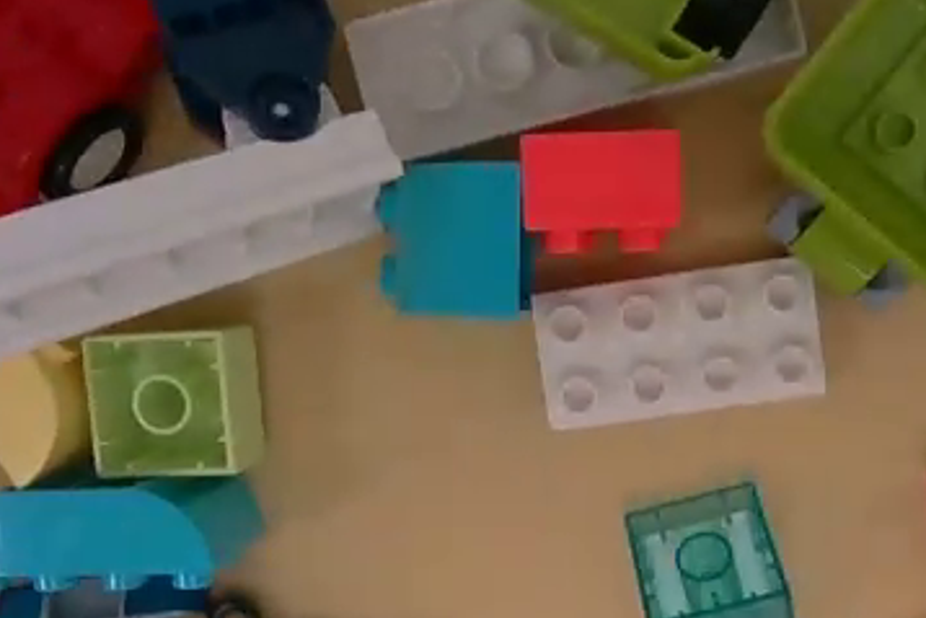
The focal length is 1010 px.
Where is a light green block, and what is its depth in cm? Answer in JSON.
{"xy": [172, 396], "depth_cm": 22.2}
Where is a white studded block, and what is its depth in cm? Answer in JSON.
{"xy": [699, 340], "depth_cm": 22.9}
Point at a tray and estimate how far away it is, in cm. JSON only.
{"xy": [441, 570], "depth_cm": 24.8}
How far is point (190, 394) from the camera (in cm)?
22.1
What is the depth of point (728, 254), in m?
0.234
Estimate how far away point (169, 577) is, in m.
0.225
